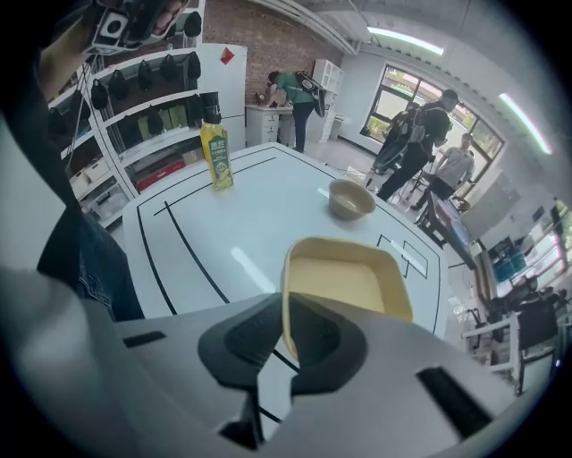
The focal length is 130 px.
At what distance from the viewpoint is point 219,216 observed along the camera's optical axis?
26.0 centimetres

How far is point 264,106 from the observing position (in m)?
1.69

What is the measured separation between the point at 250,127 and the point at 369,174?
231.8cm

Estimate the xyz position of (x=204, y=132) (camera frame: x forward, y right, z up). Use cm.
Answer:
(20.1, -15.0, 17.4)

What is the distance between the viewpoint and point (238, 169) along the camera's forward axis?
369 mm

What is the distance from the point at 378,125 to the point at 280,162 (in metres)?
4.32

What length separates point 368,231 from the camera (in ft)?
0.93

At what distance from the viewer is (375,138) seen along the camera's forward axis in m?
3.00

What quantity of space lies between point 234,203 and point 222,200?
0.03 metres

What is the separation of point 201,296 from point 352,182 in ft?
1.27

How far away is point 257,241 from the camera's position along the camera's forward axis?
0.24m

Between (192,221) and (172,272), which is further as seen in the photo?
(192,221)

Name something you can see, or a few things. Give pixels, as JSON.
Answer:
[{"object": "container", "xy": [348, 283]}]

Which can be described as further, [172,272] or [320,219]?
[320,219]

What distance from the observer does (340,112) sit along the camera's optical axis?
116.78 inches

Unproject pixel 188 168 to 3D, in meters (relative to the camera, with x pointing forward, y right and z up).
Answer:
(1.366, -1.168, 0.691)

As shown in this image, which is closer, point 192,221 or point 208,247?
point 208,247

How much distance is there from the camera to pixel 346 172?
84.96 inches
